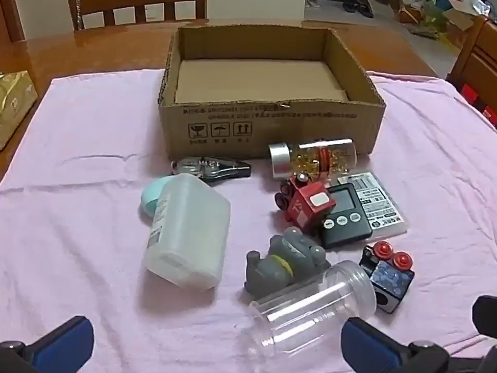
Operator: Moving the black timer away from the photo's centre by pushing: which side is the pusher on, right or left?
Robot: left
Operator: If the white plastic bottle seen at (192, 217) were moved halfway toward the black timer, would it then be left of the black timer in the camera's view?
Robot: yes
